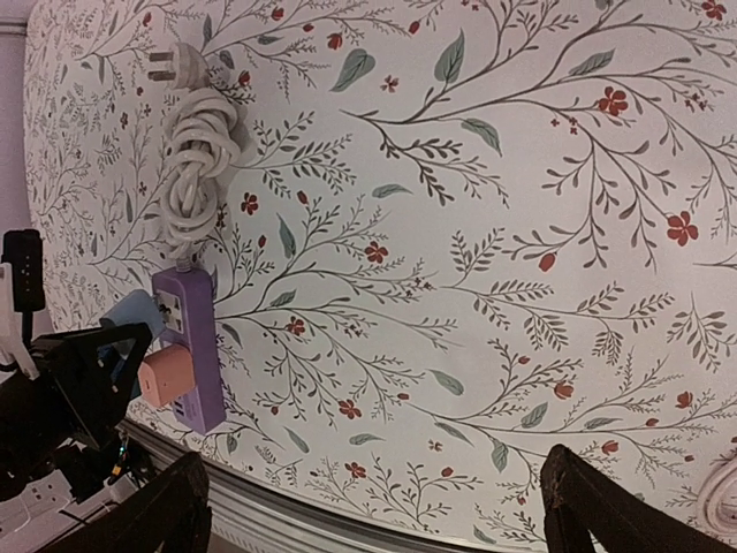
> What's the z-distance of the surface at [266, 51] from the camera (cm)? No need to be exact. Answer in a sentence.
In this image, the depth of the surface at [266, 51] is roughly 24 centimeters.
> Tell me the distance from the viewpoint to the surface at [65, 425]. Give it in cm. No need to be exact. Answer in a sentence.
The distance between the lens and the surface at [65, 425] is 18 centimeters.
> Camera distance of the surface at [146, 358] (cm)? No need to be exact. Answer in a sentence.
The camera is separated from the surface at [146, 358] by 28 centimeters.
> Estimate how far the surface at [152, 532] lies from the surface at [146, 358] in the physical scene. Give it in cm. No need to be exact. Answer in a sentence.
The Euclidean distance from the surface at [146, 358] to the surface at [152, 532] measures 25 centimeters.
